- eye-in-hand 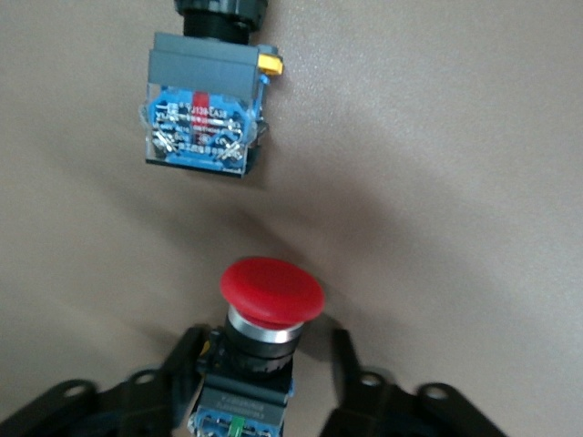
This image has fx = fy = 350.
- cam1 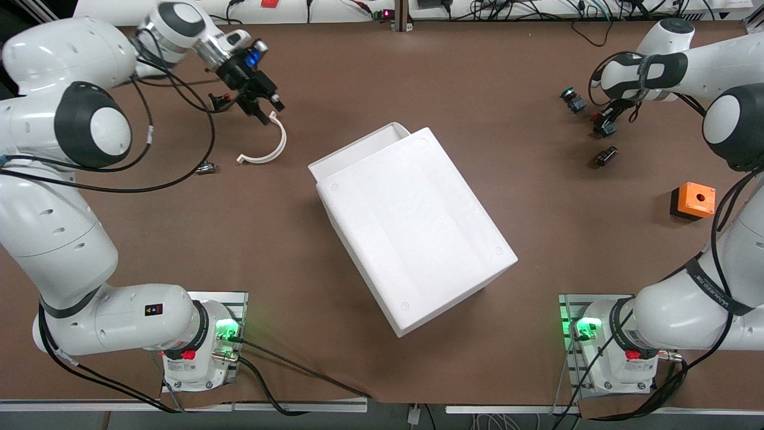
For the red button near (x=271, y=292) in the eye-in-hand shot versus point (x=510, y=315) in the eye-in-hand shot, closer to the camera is the red button near (x=271, y=292) in the eye-in-hand shot.
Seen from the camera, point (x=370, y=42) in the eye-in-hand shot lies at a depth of 5.0 inches.
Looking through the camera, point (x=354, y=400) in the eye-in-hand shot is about 4.1 inches away.
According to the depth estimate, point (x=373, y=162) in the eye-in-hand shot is 5.4 inches from the camera.
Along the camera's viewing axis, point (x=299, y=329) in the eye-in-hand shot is 5.0 inches out.
